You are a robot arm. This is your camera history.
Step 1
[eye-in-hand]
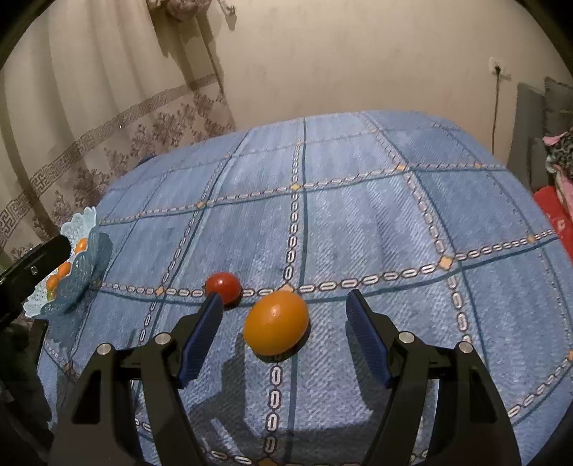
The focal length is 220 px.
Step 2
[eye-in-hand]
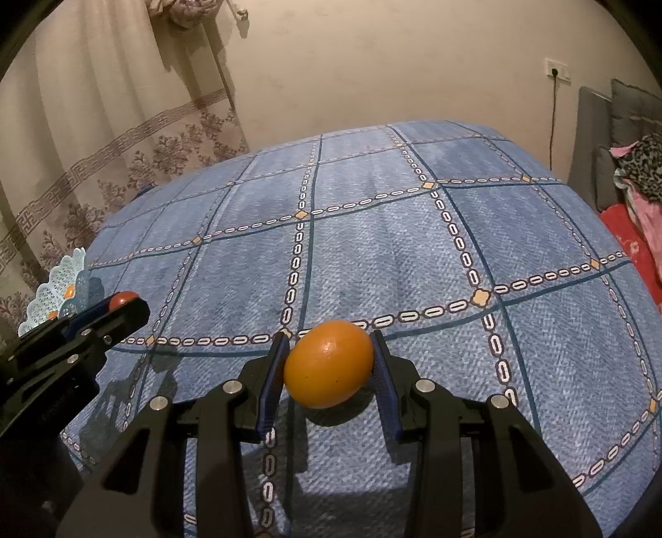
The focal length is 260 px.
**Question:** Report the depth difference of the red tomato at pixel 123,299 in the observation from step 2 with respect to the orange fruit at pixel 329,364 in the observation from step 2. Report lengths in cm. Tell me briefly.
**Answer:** Roughly 2.6 centimeters.

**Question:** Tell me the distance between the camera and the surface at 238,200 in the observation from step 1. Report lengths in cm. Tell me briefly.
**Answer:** Approximately 25.7 centimeters.

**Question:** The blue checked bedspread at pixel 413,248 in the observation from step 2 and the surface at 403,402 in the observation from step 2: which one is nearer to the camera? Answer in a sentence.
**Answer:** The surface at 403,402 in the observation from step 2 sits closer.

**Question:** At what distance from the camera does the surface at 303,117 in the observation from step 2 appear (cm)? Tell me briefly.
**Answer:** 92.1 centimeters or so.

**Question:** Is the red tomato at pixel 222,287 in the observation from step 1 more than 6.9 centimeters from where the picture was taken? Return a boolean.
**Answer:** true

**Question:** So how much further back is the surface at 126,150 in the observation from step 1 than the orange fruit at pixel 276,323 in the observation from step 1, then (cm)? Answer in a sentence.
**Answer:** The surface at 126,150 in the observation from step 1 is 41.2 centimeters farther back.

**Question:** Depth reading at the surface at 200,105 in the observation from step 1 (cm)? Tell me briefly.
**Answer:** Roughly 90.4 centimeters.

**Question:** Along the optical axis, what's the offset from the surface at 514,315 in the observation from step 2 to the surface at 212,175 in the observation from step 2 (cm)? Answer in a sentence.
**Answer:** The gap is 28.9 centimeters.

